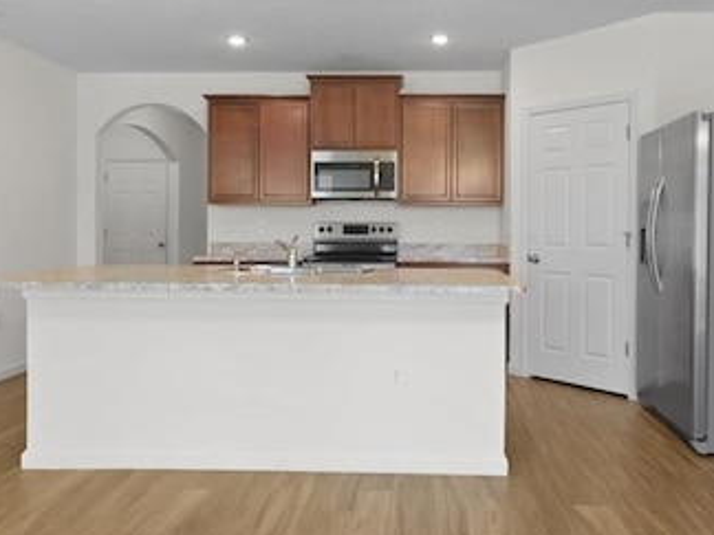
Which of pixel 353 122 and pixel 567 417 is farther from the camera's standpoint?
pixel 353 122

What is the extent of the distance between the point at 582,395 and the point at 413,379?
6.45ft

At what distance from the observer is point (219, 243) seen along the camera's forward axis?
21.1 feet

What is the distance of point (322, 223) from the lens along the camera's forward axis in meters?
6.28

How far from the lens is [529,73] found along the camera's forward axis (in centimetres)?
516

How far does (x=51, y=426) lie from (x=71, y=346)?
0.40 metres

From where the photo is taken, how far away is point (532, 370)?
17.2 feet

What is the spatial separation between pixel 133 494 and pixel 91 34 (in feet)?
11.4

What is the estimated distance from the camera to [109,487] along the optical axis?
318 centimetres

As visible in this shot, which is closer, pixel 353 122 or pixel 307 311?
pixel 307 311

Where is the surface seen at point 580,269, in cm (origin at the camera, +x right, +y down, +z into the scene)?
(163, 2, 487)

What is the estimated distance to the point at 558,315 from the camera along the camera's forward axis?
5029mm

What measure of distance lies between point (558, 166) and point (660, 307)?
1487mm

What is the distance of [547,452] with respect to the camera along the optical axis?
11.5 feet

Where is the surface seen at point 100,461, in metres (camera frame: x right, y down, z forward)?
(-1.22, 0.93, 3.44)

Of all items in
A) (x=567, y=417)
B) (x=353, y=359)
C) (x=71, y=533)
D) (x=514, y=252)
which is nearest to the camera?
(x=71, y=533)

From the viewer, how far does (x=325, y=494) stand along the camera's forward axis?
9.94 ft

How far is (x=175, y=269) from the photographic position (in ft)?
12.4

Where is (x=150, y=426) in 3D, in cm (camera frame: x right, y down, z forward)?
(-99, 77, 343)

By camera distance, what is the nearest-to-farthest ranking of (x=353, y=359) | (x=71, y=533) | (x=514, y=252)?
(x=71, y=533), (x=353, y=359), (x=514, y=252)

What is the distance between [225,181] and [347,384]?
326 centimetres

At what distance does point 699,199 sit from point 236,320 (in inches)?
95.6

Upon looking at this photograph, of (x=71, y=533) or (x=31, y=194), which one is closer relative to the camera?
(x=71, y=533)
